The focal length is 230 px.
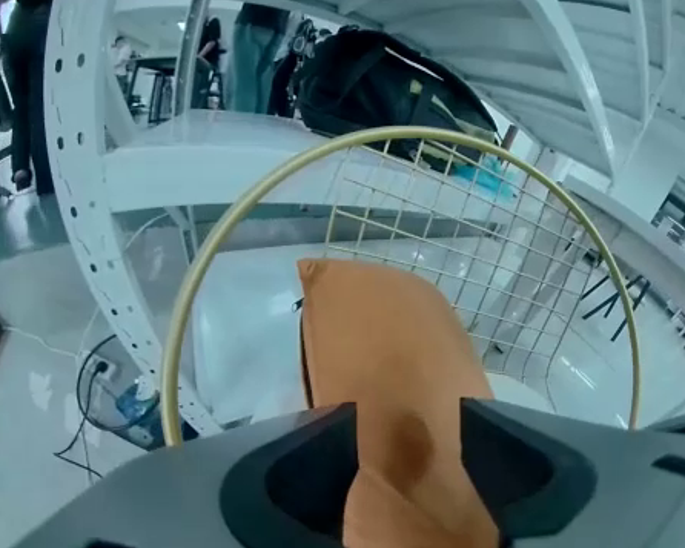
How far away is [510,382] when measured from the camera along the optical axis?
26.4cm

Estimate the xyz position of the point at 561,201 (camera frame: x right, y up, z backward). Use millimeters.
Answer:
(291, 109, -222)

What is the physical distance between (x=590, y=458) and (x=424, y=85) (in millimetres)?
526

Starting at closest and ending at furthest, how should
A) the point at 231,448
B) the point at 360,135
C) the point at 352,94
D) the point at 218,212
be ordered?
the point at 231,448 < the point at 360,135 < the point at 352,94 < the point at 218,212

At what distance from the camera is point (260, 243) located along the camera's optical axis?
87.8 centimetres

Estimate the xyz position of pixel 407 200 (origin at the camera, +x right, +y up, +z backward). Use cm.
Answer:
(7.4, 8.8, -26.0)

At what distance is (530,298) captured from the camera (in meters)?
0.280

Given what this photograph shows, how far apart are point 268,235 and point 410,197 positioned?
0.703m

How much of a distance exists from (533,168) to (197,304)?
81.2cm

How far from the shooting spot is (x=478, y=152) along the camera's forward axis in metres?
0.431

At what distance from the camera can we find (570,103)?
0.393m

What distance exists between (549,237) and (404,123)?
31.1 cm

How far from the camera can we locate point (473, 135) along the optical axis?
0.400 metres

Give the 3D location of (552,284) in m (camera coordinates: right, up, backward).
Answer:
(0.299, -0.011, -0.247)

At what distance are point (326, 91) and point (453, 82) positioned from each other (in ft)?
0.855

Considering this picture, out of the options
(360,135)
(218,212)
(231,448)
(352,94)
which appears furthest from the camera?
(218,212)

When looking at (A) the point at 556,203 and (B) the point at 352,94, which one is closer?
(A) the point at 556,203

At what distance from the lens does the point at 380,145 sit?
1.350 ft

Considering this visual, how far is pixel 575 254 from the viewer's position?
0.750 ft

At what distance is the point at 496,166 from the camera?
0.486 metres

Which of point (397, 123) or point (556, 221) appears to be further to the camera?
point (397, 123)

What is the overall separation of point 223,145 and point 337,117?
0.266 metres

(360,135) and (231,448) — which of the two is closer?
(231,448)
